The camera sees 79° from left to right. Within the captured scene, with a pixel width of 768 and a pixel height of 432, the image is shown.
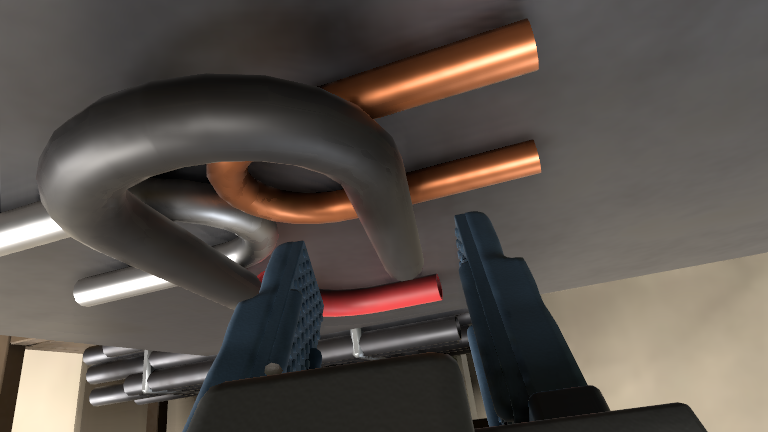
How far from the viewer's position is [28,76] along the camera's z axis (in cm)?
13.3

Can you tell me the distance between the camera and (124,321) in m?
0.40

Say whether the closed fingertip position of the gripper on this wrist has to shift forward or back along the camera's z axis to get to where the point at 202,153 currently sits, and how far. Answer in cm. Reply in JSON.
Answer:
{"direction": "back", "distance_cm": 4.6}

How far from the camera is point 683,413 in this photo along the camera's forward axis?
0.213ft

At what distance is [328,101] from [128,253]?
9.3 cm

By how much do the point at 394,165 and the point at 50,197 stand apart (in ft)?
0.31

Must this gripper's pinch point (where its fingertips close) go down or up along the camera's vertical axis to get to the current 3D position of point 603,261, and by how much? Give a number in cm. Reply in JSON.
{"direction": "down", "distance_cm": 2.5}

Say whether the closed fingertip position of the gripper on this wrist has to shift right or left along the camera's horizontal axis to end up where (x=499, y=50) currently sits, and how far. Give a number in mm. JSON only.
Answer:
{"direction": "right", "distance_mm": 32}

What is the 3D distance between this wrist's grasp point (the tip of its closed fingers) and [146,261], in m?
0.09

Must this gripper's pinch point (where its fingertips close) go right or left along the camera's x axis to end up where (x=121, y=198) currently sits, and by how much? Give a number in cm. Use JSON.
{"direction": "left", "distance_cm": 7.7}

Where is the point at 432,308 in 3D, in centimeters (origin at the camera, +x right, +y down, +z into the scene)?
(5.4, 10.3, 52.1)

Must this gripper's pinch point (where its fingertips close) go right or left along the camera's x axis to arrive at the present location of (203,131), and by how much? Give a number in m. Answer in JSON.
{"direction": "left", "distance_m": 0.042}

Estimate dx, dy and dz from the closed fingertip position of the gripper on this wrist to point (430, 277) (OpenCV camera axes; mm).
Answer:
(37, 34, 221)

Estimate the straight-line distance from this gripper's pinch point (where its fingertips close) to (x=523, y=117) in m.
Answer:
0.08

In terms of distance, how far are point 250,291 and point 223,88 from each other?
153 millimetres

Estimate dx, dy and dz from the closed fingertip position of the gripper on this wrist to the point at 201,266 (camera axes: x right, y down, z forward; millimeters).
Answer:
(-77, 6, 39)

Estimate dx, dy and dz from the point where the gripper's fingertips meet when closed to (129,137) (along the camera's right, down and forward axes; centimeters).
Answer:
(-5.9, -3.4, -5.0)

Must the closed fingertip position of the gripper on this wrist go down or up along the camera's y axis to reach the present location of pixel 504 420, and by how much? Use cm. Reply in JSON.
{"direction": "down", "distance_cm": 2.5}

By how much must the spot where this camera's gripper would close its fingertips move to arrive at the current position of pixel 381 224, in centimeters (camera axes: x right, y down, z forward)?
(-0.2, -1.2, 1.3)

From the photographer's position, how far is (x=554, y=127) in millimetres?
195
